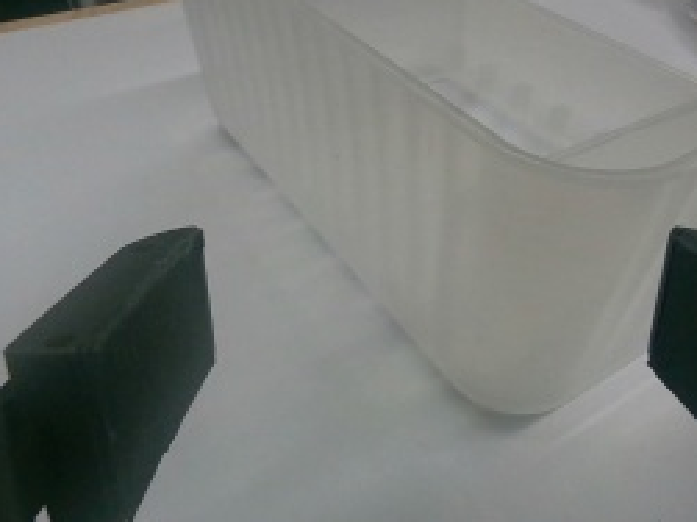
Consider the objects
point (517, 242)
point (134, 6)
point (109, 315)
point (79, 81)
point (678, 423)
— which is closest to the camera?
point (109, 315)

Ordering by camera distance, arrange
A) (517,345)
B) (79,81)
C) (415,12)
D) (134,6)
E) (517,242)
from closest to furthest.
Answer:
(517,242) → (517,345) → (415,12) → (79,81) → (134,6)

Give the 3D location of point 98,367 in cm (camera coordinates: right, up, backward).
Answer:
(-2.9, -1.2, -7.2)

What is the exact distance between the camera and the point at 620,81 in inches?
9.25

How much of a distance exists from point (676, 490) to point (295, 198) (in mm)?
159

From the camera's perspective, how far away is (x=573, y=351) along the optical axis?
0.470ft

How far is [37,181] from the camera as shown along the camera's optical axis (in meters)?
0.270

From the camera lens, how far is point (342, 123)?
0.545 feet

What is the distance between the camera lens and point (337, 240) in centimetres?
21.2

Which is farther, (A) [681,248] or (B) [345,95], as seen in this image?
(B) [345,95]

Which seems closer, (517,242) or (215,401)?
(517,242)

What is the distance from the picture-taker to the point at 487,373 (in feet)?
0.519

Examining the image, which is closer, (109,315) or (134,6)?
(109,315)

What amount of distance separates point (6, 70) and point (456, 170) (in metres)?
0.320

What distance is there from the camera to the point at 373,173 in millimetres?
162

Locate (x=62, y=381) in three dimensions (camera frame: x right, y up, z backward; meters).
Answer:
(-0.033, -0.014, -0.071)

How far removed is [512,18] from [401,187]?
0.548 ft

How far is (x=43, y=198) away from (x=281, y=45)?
0.138m

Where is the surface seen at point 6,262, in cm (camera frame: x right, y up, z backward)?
(-12.5, -0.1, -23.1)

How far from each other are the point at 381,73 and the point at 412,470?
0.336ft

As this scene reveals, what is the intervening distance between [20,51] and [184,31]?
0.093 m

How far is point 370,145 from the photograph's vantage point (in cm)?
15.7

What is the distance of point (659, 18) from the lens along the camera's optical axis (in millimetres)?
400
